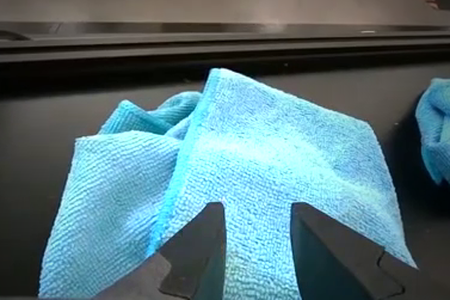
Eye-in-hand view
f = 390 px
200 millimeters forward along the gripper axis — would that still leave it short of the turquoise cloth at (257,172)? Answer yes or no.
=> No
